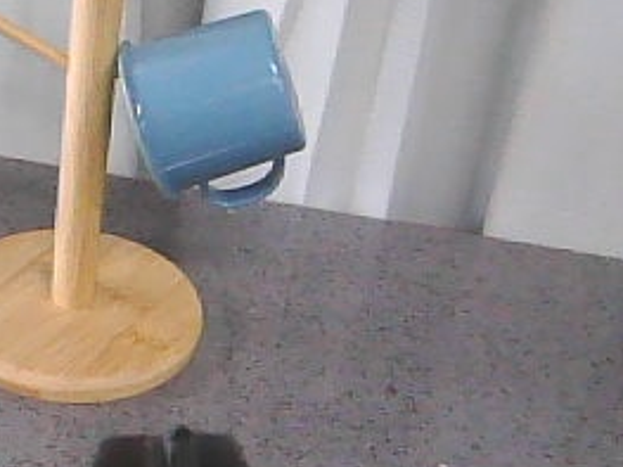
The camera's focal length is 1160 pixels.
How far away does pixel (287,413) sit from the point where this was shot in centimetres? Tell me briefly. Relative to the camera, pixel (287,413) sits at a depth of 55.0 centimeters.
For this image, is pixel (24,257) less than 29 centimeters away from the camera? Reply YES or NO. NO.
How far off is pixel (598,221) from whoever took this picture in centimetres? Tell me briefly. In camera coordinates, pixel (598,221) has a depth of 71.3 centimeters.
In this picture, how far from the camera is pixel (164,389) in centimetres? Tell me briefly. Along the camera's viewing axis, pixel (164,389) is 54.7 centimeters out.
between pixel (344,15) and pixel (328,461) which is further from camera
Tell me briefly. Measured from the camera, the farther of pixel (344,15) and pixel (328,461) is pixel (344,15).
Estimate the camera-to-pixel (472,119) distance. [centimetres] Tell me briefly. Pixel (472,119) lies at roughly 69.9 centimeters from the camera.
